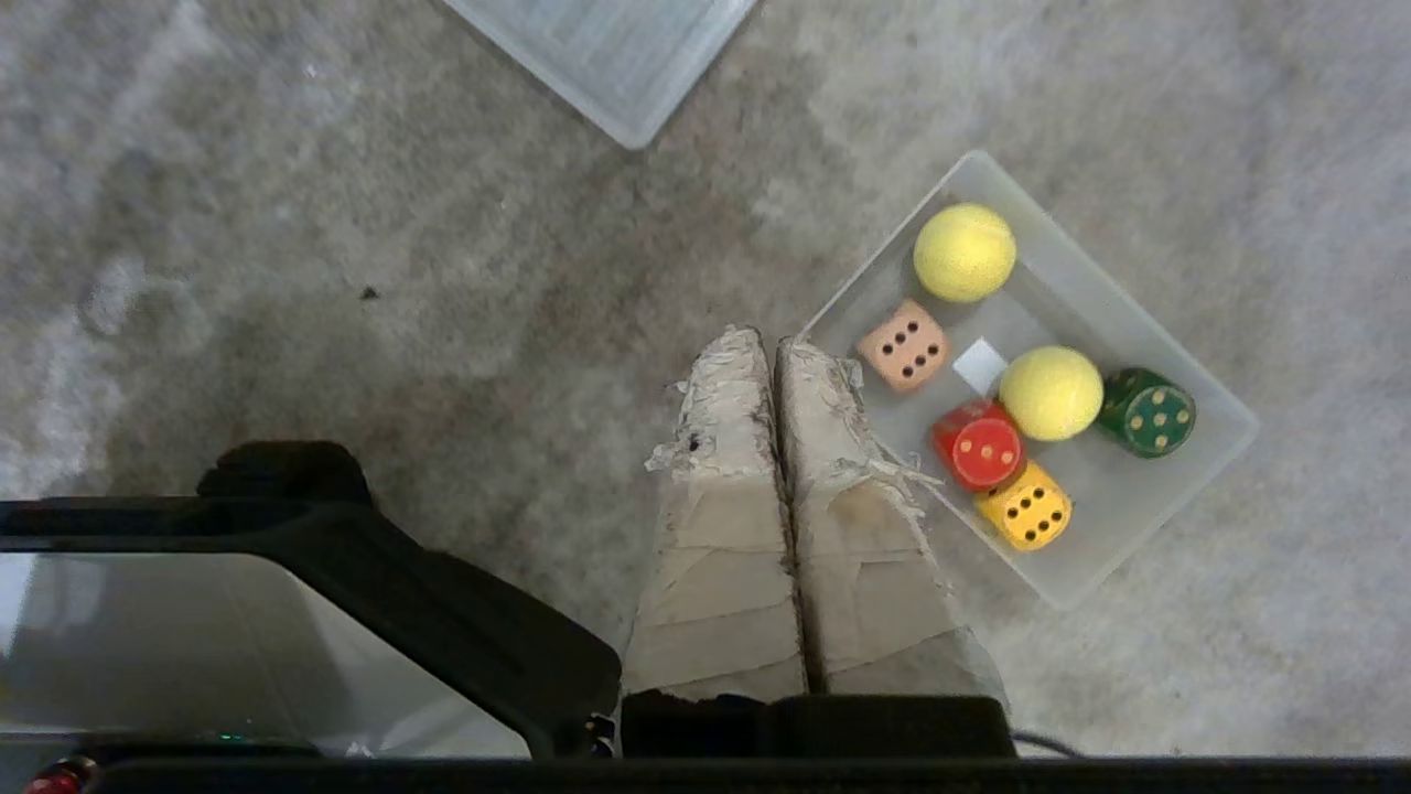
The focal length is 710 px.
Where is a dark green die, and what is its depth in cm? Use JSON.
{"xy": [1149, 406], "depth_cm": 46.6}
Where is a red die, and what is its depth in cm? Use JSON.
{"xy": [977, 444], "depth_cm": 47.4}
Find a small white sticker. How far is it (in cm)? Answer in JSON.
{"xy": [977, 365], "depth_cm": 51.3}
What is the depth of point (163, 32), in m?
0.510
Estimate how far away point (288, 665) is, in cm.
31.8
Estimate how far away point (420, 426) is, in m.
0.546
